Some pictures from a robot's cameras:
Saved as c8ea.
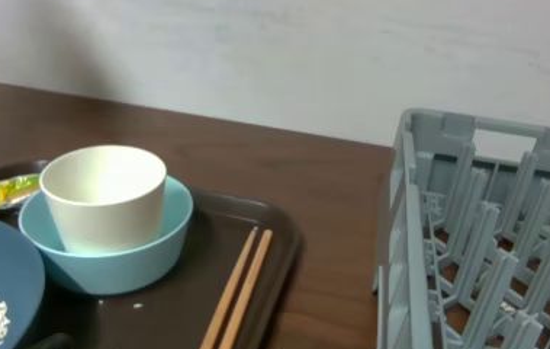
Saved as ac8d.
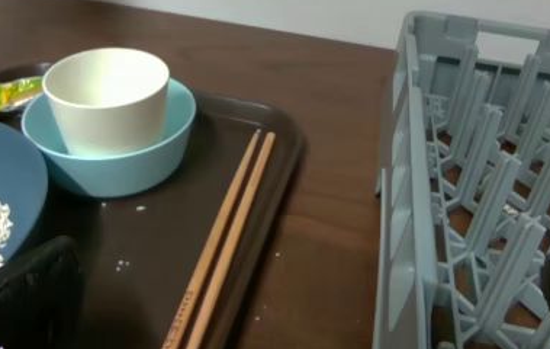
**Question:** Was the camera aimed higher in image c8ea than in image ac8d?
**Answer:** Yes.

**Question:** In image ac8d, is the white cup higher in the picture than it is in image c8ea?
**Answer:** Yes.

